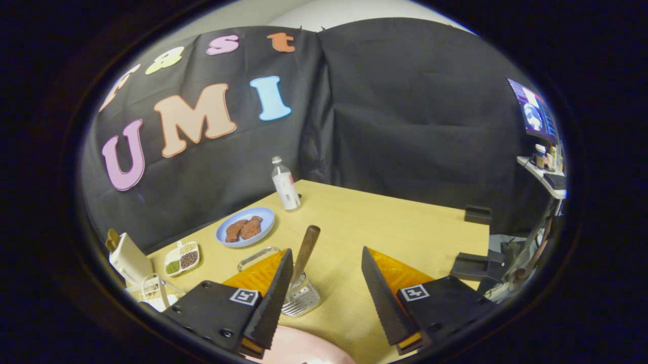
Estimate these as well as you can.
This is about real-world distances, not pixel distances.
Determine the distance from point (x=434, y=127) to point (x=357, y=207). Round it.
Approximately 65 cm.
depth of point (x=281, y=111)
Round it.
Approximately 81 cm.
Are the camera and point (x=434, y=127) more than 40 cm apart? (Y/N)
Y.
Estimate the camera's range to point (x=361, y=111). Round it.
Approximately 89 cm.
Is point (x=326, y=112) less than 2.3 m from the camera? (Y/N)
Y.
